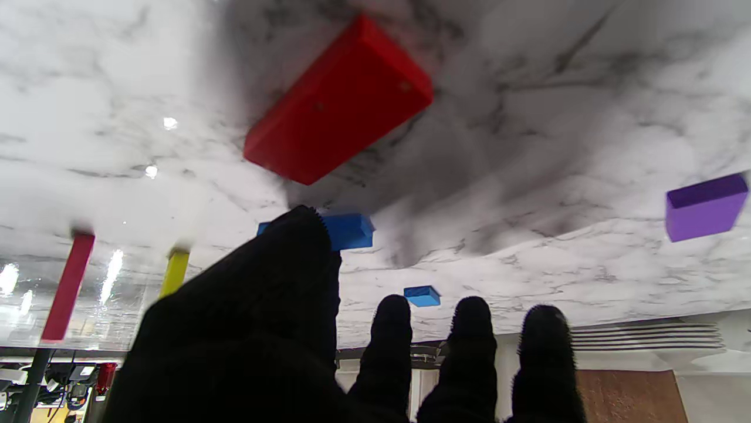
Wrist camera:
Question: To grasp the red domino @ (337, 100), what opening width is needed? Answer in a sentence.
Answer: The span of the red domino @ (337, 100) from edge to edge is 2.0 cm.

